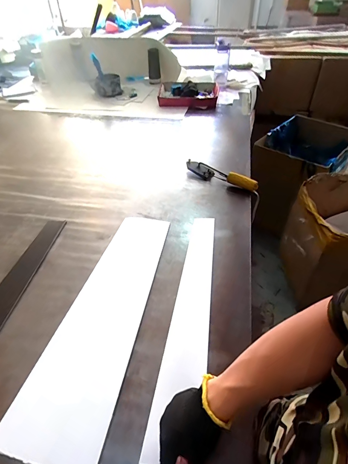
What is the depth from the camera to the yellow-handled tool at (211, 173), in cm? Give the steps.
Edge pixels: (186, 166), (258, 188)
True size across the view ≈ 26.1 cm
Size in pixels = √((258 - 186)² + (188 - 166)²) = 75 px
Focal length ≈ 280 px
Distance from the camera = focal length × true size / size in pixels = 280 × 26.1 / 75 = 97.4 cm
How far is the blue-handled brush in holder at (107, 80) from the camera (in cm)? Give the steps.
Edge pixels: (94, 53), (99, 95)
True size across the view ≈ 23.1 cm
Size in pixels = √((99 - 94)² + (95 - 53)²) = 42 px
Distance from the camera = focal length × true size / size in pixels = 280 × 23.1 / 42 = 154.0 cm
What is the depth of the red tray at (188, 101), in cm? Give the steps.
Edge pixels: (157, 96), (218, 96)
True size across the view ≈ 32.5 cm
Size in pixels = 218 - 157 = 61 px
Distance from the camera = focal length × true size / size in pixels = 280 × 32.5 / 61 = 149.2 cm
